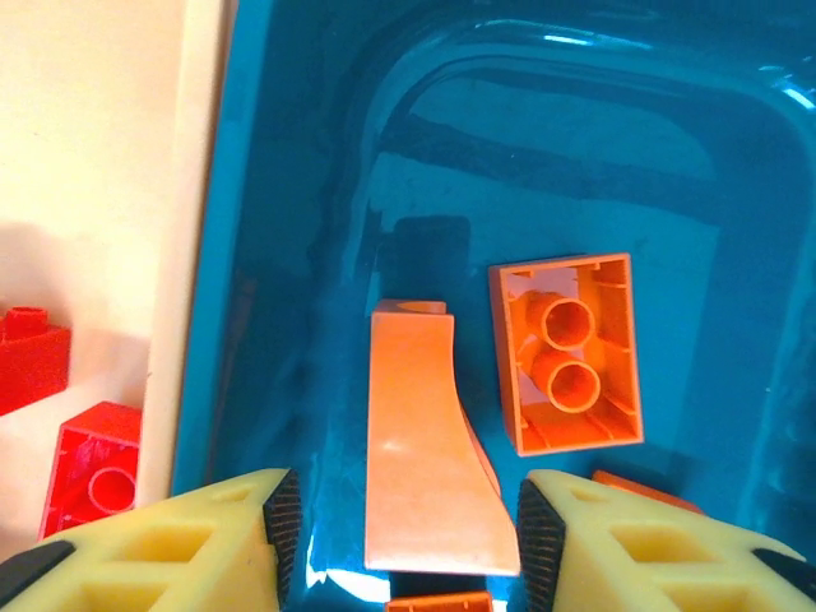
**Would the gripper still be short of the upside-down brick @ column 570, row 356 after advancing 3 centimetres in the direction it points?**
Yep

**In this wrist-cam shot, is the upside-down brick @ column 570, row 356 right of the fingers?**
Yep

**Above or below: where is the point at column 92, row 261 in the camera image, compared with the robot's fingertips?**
Above

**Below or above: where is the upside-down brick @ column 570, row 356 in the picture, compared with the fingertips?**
Above

